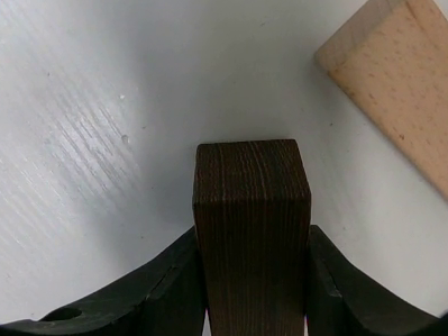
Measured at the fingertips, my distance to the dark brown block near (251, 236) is 4cm.
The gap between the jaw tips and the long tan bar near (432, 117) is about 7cm.
